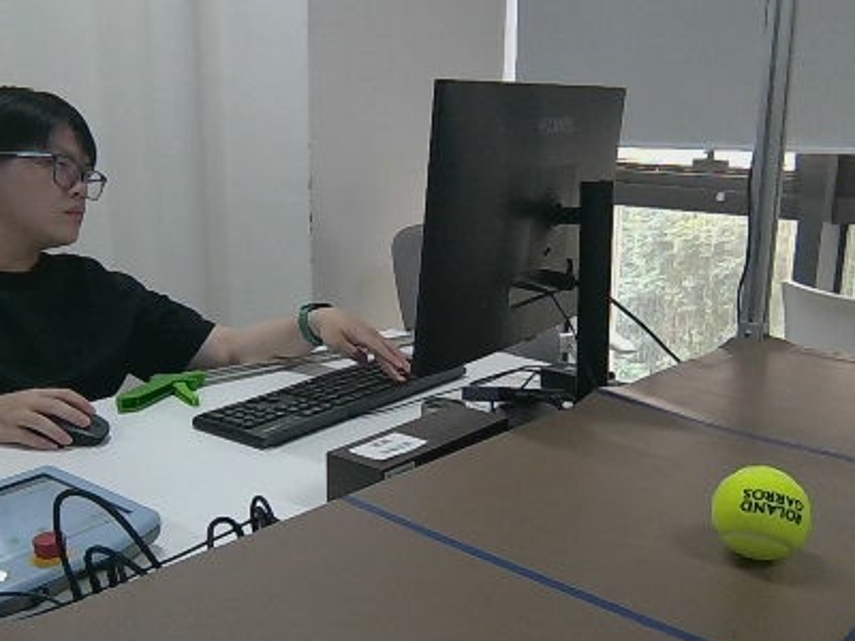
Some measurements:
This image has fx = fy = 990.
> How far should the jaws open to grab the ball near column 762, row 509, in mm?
68
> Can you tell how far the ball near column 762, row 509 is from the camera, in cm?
71.0
